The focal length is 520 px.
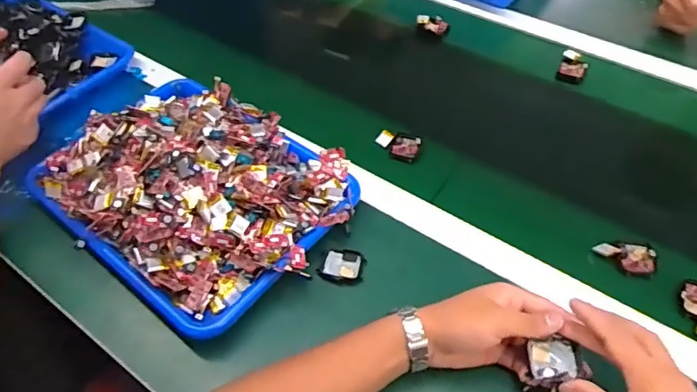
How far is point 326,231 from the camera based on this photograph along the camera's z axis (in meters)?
0.555

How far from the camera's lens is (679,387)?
1.227ft

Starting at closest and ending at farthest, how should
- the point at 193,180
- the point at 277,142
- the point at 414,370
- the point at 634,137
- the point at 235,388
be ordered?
the point at 235,388
the point at 414,370
the point at 193,180
the point at 277,142
the point at 634,137

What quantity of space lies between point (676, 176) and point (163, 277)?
0.685m

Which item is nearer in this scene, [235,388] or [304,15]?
[235,388]

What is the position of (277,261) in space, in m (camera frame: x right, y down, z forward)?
(-0.072, 0.065, 0.524)

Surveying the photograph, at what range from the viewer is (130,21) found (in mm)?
937

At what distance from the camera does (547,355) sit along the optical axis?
44.3 centimetres

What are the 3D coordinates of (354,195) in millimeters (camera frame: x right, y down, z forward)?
(7, -1, 576)

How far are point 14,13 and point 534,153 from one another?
0.826 metres

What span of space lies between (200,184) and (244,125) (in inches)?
4.04

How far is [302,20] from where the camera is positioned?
1.224 m

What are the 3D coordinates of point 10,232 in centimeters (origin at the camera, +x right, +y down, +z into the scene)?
(-38.0, 4.1, 58.1)

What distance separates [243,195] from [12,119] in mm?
264

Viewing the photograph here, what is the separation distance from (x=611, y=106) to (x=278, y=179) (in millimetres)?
498

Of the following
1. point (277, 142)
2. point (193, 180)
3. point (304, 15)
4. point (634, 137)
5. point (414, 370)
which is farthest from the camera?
point (304, 15)

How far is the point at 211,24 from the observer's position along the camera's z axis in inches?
44.84

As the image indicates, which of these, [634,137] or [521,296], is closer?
[521,296]

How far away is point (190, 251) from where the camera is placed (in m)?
0.524

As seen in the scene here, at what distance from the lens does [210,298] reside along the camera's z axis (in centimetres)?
50.7

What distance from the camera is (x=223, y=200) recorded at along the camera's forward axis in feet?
1.757

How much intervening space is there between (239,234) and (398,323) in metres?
0.179

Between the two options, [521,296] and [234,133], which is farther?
[234,133]
